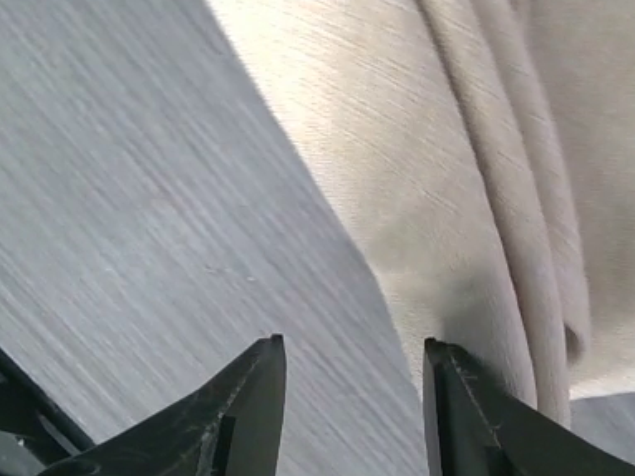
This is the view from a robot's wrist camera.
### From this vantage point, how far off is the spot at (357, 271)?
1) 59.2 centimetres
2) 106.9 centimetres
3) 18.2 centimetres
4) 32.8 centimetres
3

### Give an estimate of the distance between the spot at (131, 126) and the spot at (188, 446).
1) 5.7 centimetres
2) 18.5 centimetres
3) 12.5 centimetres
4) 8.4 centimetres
3

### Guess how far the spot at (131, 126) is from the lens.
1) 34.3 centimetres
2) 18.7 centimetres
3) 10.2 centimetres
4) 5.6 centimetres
2

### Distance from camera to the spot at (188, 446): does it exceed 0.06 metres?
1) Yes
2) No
1

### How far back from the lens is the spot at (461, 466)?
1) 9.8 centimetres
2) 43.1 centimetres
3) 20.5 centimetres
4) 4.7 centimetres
1

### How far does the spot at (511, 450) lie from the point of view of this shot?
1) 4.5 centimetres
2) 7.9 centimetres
2

